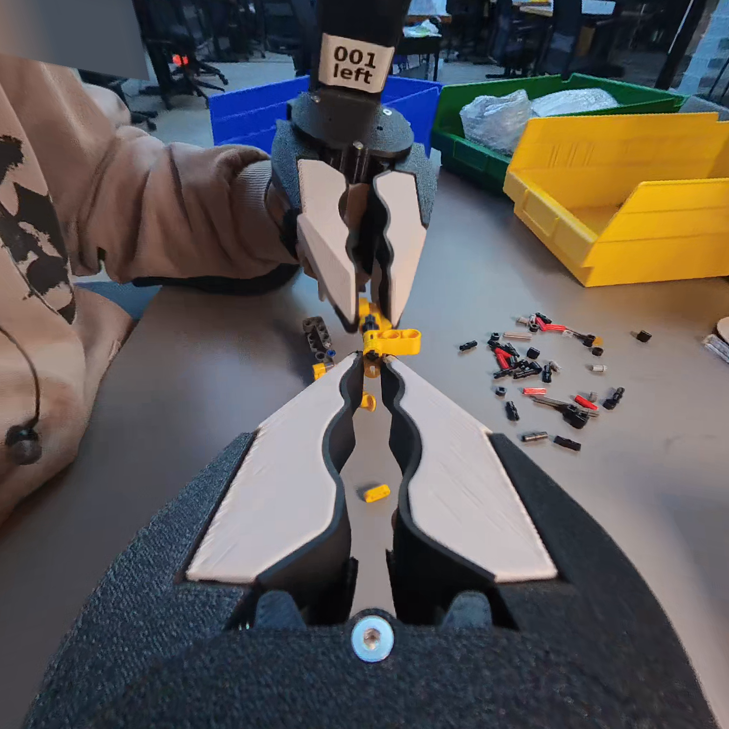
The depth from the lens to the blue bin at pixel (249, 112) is 58 centimeters.
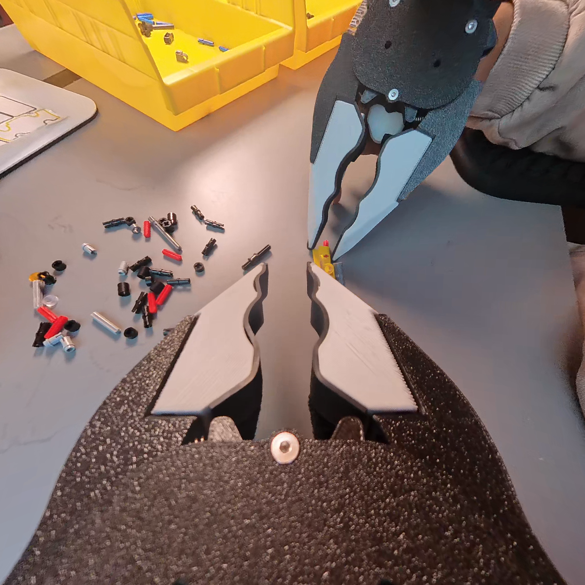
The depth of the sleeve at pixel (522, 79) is 19 centimeters.
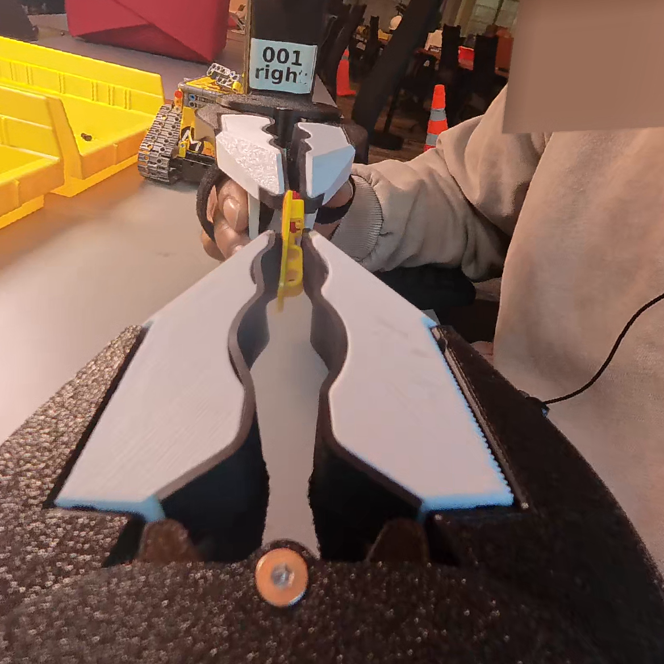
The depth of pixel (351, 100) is 435 centimeters.
